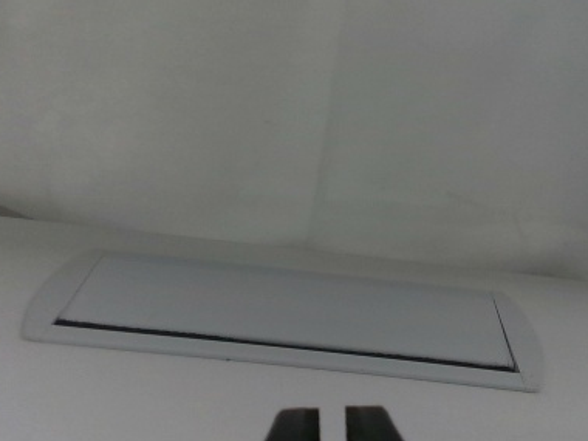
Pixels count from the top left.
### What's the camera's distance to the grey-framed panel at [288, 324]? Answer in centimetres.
About 47.1 centimetres.

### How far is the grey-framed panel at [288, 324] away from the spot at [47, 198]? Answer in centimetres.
About 24.5 centimetres.

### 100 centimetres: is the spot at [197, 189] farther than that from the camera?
No.

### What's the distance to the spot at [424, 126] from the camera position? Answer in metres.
About 0.515 metres.

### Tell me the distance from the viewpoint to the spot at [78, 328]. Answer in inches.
About 17.7 inches.

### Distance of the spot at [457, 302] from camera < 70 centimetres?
Yes.

